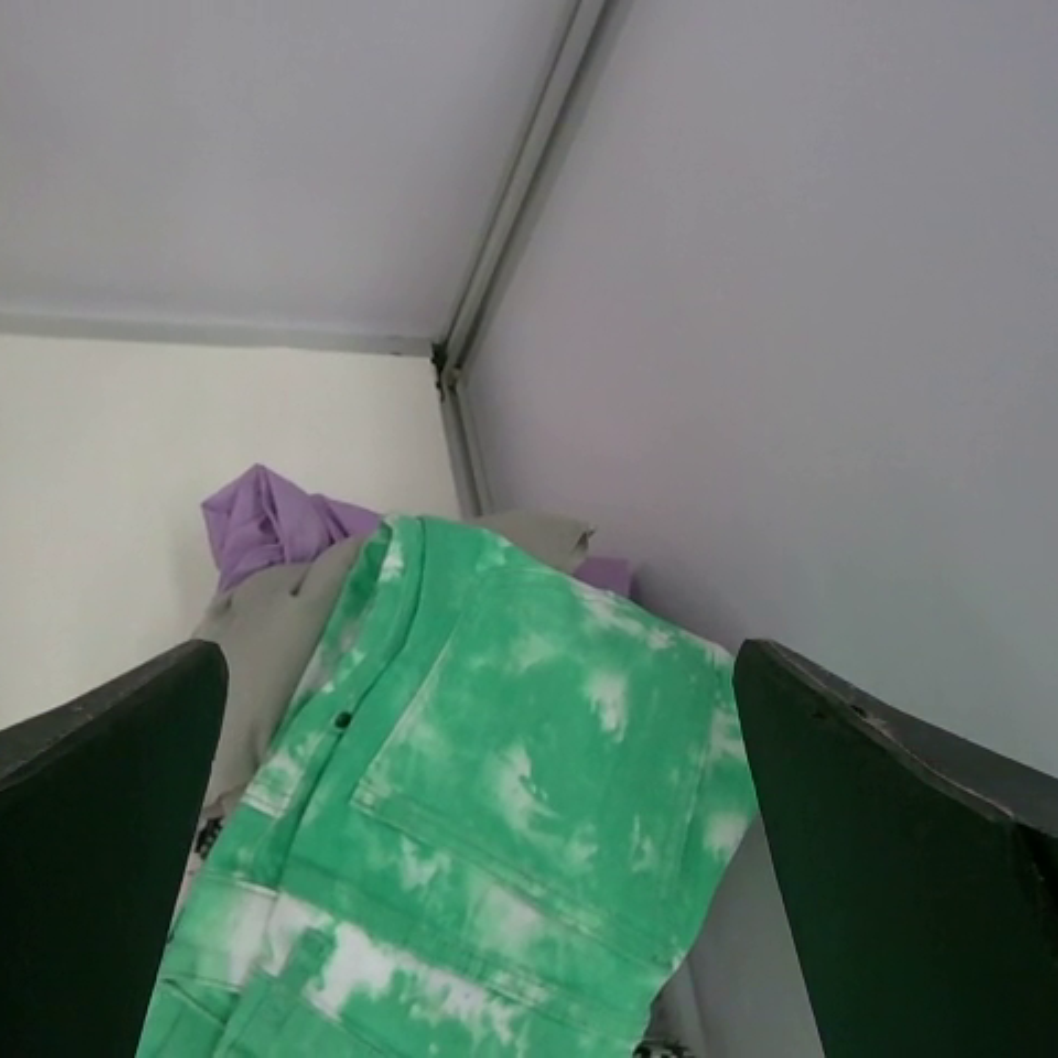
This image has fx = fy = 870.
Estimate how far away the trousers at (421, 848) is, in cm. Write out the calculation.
Real size ≈ 20.0 cm
Edge pixels: (261, 767), (672, 975)
Size in pixels = sqrt((672 - 261)^2 + (975 - 767)^2) = 461 px
Distance = focal length * real size / size in pixels = 870 * 20.0 / 461 = 37.7 cm
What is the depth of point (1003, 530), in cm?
33.4
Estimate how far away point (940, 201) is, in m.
0.352
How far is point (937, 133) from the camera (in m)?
0.351
